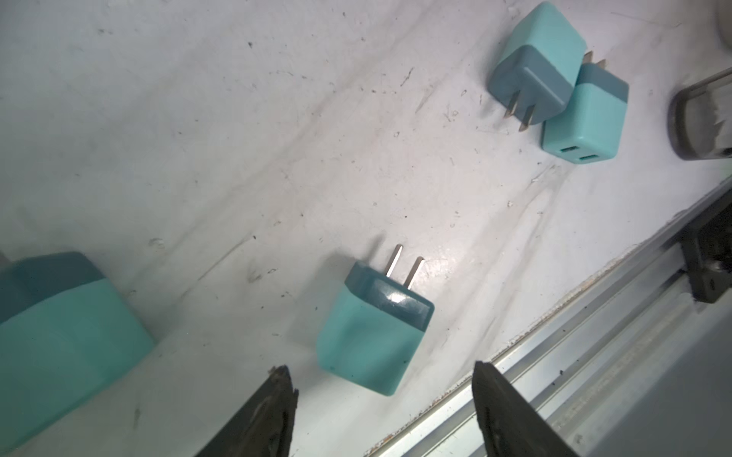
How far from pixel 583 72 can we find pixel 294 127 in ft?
0.531

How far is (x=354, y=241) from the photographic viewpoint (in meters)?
0.130

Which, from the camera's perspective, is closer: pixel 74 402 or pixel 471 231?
pixel 74 402

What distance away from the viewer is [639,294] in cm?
21.0

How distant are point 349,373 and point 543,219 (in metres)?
0.152

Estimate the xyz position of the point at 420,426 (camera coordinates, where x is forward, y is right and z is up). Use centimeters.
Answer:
(14.8, 2.4, -10.7)

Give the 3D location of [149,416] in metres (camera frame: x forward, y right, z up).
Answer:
(0.105, -0.094, -0.072)

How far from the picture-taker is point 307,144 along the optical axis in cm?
12.1

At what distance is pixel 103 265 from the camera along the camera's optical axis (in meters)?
0.098

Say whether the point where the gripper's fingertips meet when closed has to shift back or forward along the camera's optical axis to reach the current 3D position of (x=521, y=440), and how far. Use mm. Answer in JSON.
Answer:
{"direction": "back", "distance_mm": 33}

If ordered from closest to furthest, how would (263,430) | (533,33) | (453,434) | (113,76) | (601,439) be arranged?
(263,430), (113,76), (533,33), (453,434), (601,439)

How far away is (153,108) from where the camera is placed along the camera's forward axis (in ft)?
0.333

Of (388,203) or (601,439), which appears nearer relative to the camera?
(388,203)

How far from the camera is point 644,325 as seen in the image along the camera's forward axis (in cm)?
21.3

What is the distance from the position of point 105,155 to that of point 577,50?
22.6cm

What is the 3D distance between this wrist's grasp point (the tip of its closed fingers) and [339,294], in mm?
43

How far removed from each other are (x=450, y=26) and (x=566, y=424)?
26.3 cm

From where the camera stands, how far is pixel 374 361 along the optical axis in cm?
10.9

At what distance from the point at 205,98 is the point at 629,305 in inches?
12.25

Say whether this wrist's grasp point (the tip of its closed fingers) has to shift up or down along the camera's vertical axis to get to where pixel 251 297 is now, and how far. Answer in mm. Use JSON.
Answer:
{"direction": "up", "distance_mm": 21}

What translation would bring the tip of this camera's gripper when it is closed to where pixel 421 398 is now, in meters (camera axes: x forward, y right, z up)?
(0.052, 0.025, -0.041)

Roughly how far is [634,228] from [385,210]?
213mm

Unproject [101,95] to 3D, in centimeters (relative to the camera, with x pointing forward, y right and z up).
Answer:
(9.6, -10.4, 4.7)

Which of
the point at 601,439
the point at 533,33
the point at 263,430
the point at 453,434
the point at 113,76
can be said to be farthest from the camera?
the point at 601,439

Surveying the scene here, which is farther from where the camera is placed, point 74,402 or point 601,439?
point 601,439

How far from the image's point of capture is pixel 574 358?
188 mm

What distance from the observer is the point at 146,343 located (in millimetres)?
100
